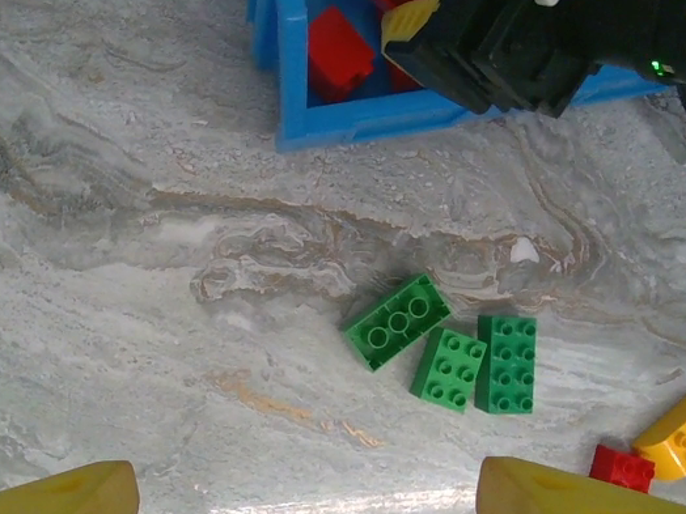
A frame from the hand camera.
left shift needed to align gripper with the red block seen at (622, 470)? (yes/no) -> no
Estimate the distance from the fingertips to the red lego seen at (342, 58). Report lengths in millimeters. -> 270
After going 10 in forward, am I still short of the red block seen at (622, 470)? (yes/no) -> no
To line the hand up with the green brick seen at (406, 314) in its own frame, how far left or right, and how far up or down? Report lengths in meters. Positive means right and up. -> (+0.064, -0.078)
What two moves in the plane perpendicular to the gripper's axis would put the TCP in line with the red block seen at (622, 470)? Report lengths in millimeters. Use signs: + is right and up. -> (+219, -187)
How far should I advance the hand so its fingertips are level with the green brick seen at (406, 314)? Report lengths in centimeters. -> 21.6
